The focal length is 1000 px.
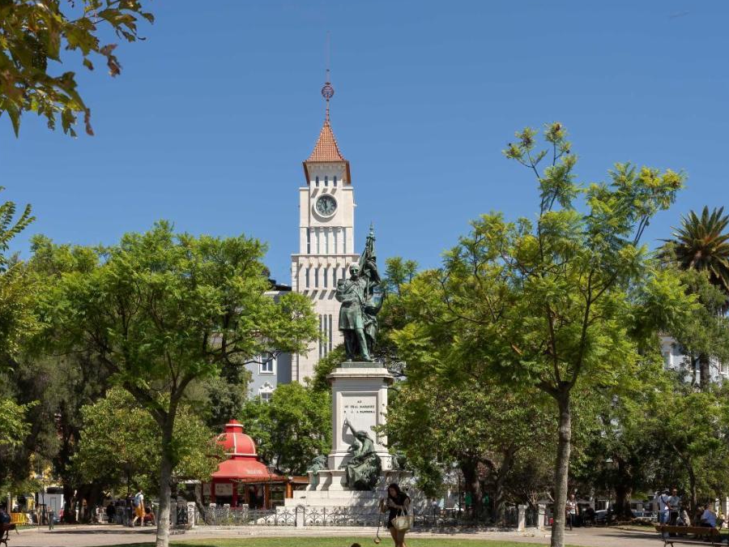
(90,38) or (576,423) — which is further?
(576,423)

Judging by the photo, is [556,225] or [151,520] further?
[151,520]

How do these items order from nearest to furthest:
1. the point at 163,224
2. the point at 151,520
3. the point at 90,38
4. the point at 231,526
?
the point at 90,38 < the point at 163,224 < the point at 231,526 < the point at 151,520

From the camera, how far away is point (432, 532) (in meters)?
32.4

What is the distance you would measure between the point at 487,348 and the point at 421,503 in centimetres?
2173

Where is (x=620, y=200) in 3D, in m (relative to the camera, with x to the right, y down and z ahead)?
(4.47, -1.27, 17.49)

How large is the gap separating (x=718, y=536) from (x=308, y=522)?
13.1 metres

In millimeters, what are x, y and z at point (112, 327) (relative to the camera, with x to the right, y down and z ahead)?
(-5968, 1288, 23765)

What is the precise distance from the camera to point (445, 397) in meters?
36.7

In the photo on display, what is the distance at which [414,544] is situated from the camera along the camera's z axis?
26.0m

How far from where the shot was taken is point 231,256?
23529 millimetres

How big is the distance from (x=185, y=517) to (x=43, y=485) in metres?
20.0

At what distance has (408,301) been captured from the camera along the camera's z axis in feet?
71.1

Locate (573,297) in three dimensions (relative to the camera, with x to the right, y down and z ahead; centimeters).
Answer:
(381, 43, 1829)

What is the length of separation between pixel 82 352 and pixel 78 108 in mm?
44660

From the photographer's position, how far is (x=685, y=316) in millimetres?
18942

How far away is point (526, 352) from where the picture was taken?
18.4m

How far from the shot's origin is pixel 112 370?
24953 millimetres

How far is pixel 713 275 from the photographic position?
52605 mm

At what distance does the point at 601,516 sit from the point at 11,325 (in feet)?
146

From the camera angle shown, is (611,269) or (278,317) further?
(278,317)

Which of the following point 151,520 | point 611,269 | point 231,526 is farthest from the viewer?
point 151,520

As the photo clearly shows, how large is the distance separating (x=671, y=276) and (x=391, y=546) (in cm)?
1022
